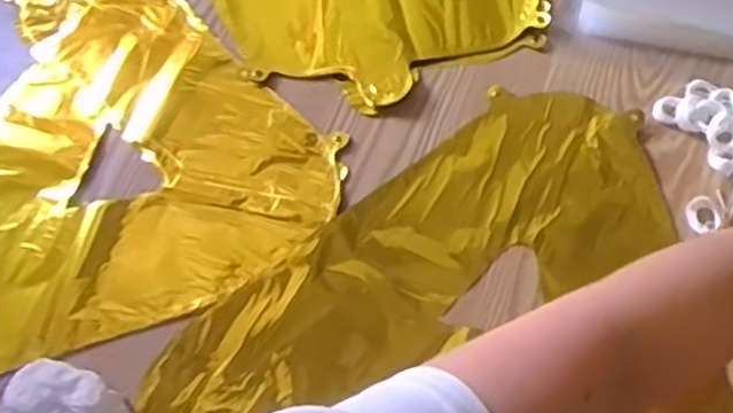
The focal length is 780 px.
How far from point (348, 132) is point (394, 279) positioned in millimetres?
130

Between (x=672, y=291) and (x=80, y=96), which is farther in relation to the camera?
(x=80, y=96)

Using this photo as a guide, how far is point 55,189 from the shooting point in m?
0.631

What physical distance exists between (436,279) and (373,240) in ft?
0.177

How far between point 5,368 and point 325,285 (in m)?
0.222

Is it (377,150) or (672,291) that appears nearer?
(672,291)

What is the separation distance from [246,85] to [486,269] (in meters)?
0.252

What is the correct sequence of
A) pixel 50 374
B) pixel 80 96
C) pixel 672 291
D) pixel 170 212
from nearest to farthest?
pixel 672 291 < pixel 50 374 < pixel 170 212 < pixel 80 96

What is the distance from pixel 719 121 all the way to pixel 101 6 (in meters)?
0.540

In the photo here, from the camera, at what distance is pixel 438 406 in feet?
1.032

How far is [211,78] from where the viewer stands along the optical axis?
66.1cm

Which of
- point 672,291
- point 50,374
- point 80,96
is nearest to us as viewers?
point 672,291

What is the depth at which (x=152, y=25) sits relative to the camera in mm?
697

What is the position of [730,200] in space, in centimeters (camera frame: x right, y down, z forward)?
(26.2, -0.4, 53.9)

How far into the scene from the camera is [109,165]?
2.113 ft

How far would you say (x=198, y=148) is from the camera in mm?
637

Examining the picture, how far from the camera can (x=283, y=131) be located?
63.0 cm

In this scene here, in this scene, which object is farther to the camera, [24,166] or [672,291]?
[24,166]

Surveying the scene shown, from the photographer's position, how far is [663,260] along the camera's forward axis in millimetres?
376

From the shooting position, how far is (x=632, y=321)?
0.351 metres

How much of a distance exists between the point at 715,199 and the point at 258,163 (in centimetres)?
34.5

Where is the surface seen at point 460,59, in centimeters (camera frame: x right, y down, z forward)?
(7.8, -12.1, 63.0)

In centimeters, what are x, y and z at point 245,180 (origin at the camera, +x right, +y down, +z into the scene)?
(-9.0, -2.2, 61.7)
